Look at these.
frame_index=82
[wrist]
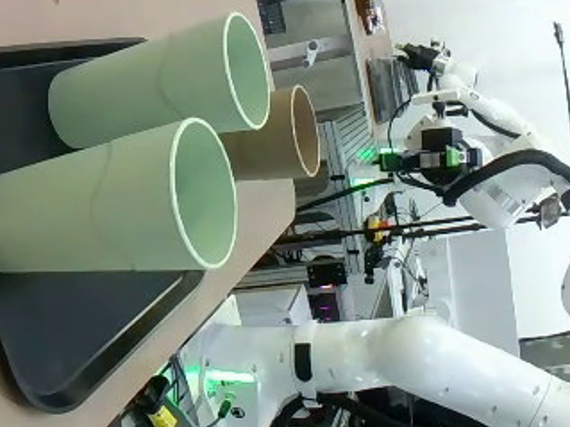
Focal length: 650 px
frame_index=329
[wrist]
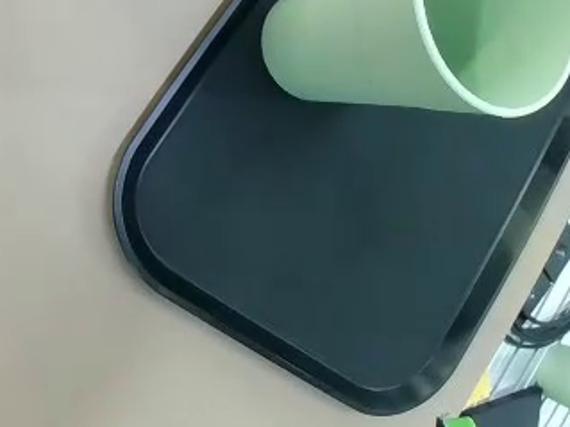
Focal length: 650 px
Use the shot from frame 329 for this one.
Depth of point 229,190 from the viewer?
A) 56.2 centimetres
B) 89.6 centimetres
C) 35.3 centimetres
C
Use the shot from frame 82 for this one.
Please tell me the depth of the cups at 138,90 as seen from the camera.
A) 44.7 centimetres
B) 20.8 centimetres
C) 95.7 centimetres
A
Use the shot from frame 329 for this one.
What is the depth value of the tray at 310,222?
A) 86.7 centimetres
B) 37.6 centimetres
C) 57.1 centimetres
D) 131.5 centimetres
B
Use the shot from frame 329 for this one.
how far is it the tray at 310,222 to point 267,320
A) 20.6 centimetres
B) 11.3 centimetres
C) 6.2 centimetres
C
